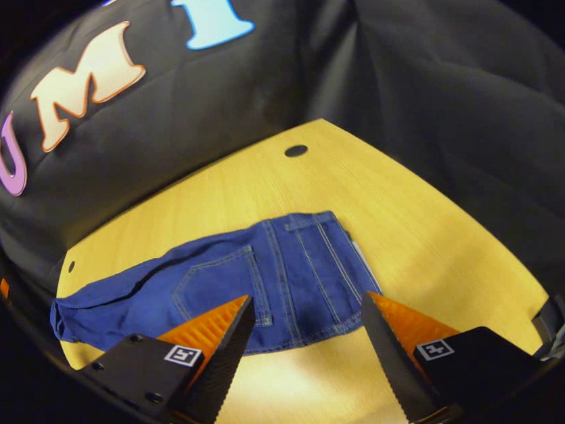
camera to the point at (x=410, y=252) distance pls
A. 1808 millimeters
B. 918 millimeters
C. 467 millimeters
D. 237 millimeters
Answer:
D.
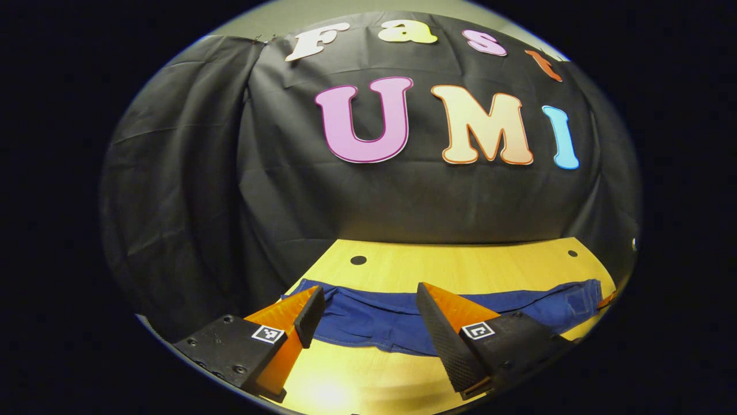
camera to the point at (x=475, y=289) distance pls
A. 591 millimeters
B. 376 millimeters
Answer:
B.
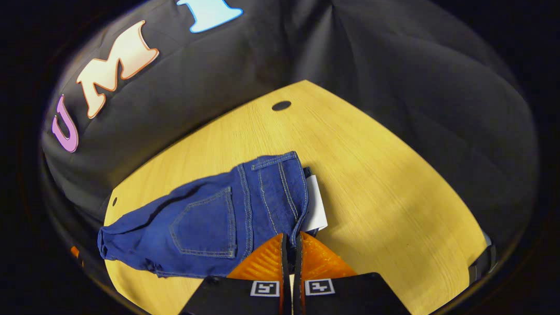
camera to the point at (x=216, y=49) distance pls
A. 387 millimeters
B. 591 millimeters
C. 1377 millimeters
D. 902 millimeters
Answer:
A.
